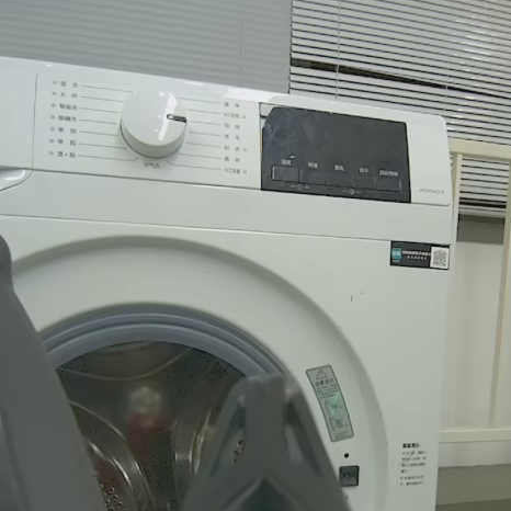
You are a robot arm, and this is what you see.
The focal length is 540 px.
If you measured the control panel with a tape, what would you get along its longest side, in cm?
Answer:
approx. 14.4 centimeters
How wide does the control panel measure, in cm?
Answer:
approx. 8.1 centimeters
